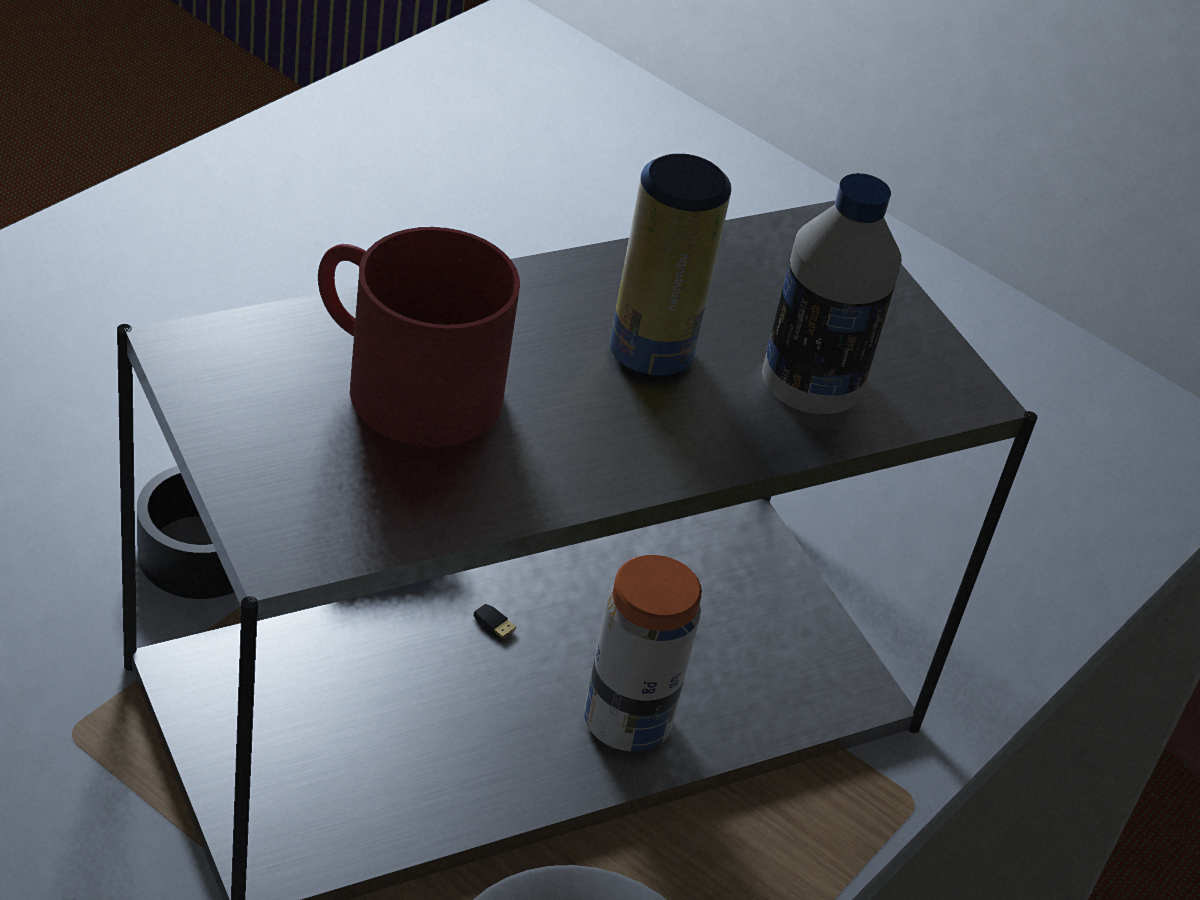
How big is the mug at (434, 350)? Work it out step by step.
Real size ≈ 12.7 cm
Edges: (407, 229), (455, 444)
Size in the image = √((455 − 407)² + (444 − 229)²) = 220 px
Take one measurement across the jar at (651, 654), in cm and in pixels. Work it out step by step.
Real size ≈ 6.0 cm
Edges: (598, 641), (687, 664)
Size in the image = √((687 − 598)² + (664 − 641)²) = 92 px
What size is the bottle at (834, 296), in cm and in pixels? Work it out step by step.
Real size ≈ 15.3 cm
Edges: (802, 410), (870, 175)
Size in the image = √((870 − 802)² + (410 − 175)²) = 245 px
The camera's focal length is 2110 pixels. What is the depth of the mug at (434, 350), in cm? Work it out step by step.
Distance = focal length × real size / size in the image = 2110 × 12.7 / 220 = 121.8 cm
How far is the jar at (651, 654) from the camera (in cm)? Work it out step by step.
Distance = focal length × real size / size in the image = 2110 × 6.0 / 92 = 137.6 cm
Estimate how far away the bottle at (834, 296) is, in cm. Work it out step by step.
Distance = focal length × real size / size in the image = 2110 × 15.3 / 245 = 131.8 cm
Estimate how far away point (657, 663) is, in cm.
137.4
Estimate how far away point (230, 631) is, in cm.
147.1
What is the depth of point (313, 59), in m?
3.587
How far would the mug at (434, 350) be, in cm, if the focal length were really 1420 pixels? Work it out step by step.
Distance = focal length × real size / size in the image = 1420 × 12.7 / 220 = 82.0 cm
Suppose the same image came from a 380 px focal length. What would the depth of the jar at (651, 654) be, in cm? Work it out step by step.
Distance = focal length × real size / size in the image = 380 × 6.0 / 92 = 24.8 cm
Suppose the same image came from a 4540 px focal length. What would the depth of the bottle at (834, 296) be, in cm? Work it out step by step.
Distance = focal length × real size / size in the image = 4540 × 15.3 / 245 = 283.5 cm
